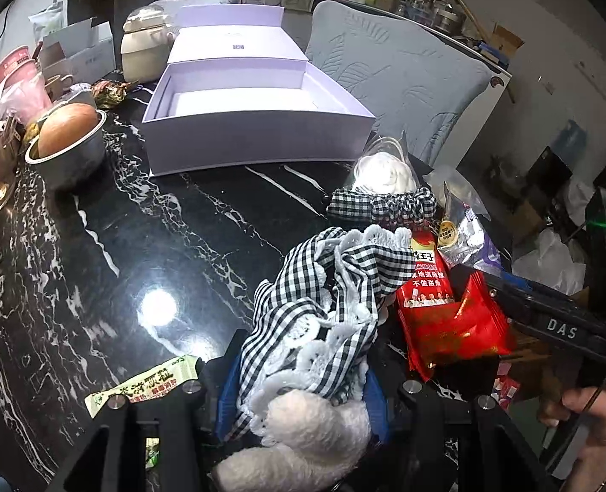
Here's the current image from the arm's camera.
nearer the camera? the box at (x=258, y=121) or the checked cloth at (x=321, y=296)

Going with the checked cloth.

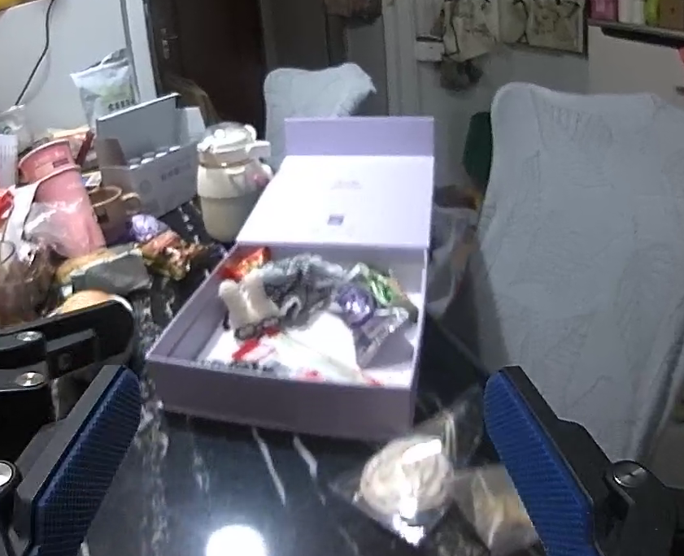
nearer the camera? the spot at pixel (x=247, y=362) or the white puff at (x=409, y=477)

Going with the white puff at (x=409, y=477).

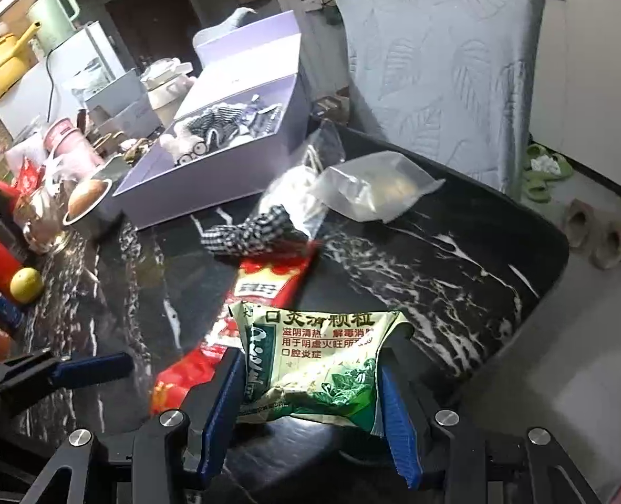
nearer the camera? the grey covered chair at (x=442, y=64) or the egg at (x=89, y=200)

Going with the egg.

